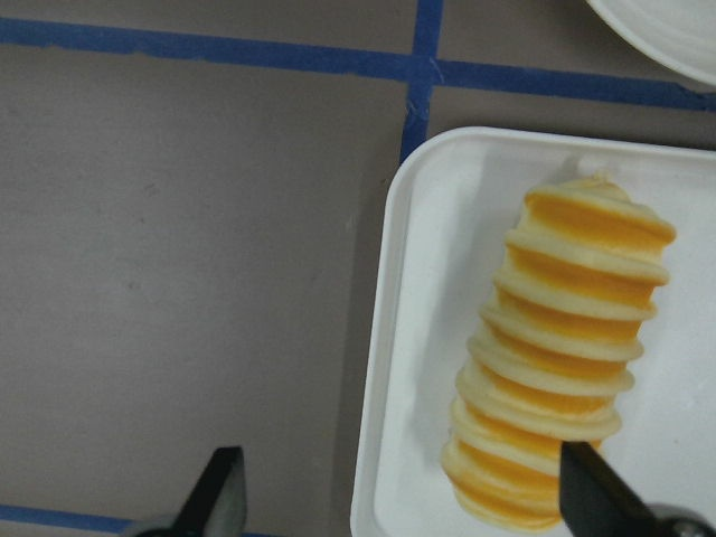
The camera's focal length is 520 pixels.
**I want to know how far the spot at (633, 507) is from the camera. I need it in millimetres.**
about 111 millimetres

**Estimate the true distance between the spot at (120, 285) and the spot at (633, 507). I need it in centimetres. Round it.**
about 22 centimetres

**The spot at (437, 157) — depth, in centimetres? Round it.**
about 21 centimetres

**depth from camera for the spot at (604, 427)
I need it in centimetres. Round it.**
about 20 centimetres

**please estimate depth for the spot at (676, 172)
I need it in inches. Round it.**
about 8 inches

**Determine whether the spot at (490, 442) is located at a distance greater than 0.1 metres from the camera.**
yes

